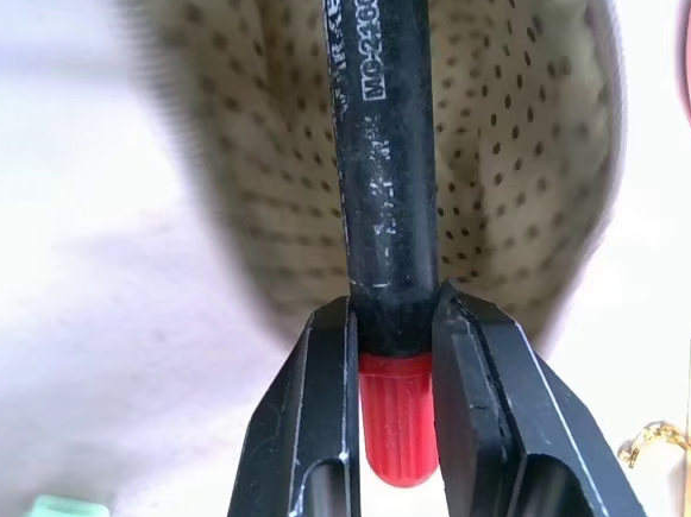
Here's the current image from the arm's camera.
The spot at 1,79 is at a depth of 132 millimeters.
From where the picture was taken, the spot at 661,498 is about 323 millimeters away.
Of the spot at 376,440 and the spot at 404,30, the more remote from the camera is the spot at 376,440.
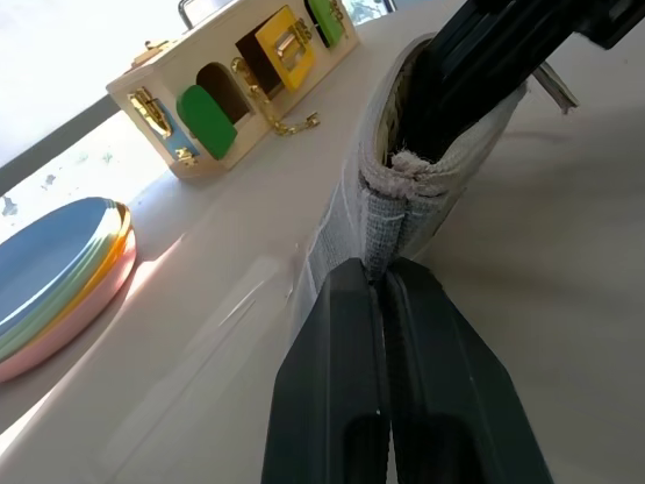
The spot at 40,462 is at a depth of 263 millimeters.
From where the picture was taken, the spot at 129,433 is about 242 millimeters away.
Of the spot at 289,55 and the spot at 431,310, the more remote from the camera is the spot at 289,55.
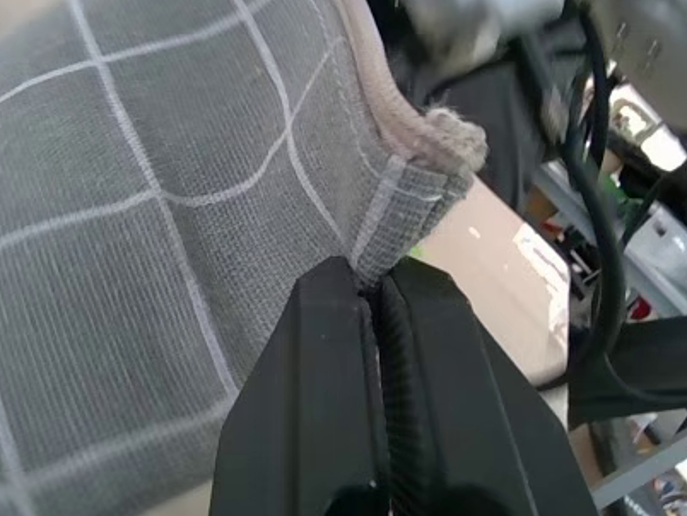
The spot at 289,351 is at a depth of 72 millimeters.
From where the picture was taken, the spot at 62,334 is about 122 millimeters away.
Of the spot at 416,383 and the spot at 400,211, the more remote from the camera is the spot at 400,211.
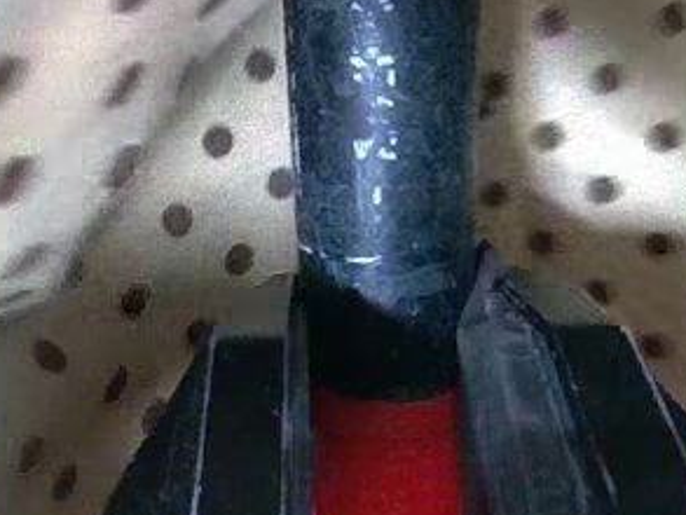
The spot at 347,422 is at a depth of 94 millimeters.
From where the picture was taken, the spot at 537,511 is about 67 millimeters away.
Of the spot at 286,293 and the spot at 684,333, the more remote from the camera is the spot at 684,333.
